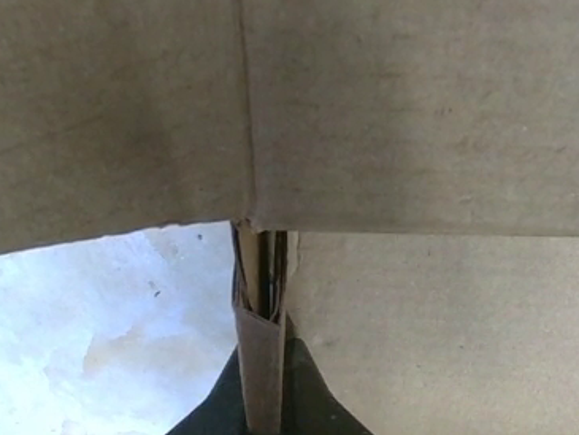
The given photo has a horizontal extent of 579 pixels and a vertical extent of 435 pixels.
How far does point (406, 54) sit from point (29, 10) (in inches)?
2.05

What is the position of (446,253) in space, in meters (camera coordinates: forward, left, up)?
(0.135, -0.031, -0.007)

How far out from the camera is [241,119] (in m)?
0.105

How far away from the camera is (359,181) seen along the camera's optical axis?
0.113m

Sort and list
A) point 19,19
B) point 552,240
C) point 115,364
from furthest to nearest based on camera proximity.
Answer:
1. point 115,364
2. point 552,240
3. point 19,19

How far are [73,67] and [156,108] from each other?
1.3 centimetres

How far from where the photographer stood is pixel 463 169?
0.366 feet

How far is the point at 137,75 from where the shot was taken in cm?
9.9

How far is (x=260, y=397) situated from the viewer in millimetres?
104

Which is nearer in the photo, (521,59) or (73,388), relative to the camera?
(521,59)

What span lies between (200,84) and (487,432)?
109mm

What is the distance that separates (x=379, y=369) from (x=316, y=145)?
0.065 m

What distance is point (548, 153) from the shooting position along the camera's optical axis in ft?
0.359

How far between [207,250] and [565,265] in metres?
0.072

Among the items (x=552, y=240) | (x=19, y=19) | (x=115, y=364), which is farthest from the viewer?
(x=115, y=364)

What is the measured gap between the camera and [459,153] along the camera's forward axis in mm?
109

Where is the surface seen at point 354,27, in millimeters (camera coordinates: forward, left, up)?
(97, -9, 26)

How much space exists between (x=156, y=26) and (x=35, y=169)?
3.0cm

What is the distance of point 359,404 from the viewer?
6.20 inches

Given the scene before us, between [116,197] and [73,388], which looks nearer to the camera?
[116,197]

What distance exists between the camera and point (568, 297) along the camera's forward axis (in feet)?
0.455

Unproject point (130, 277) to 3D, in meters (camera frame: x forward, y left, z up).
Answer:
(0.147, 0.034, -0.013)
